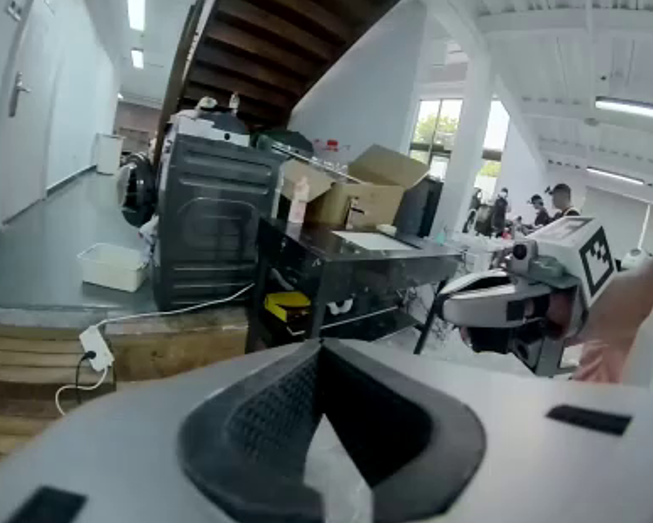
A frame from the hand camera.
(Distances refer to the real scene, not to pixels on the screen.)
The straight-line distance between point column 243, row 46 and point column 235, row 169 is 1.6m.
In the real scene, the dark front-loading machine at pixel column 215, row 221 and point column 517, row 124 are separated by 4.0m, point to point.
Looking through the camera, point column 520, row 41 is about 1.5m away.
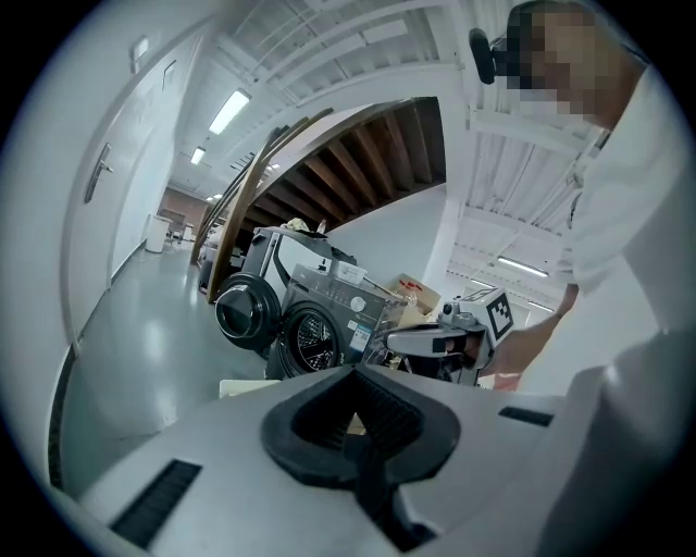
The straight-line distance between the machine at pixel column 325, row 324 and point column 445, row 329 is 0.6m.
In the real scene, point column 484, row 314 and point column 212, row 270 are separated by 2.4m, point to point.
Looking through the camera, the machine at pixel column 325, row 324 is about 0.8m away.
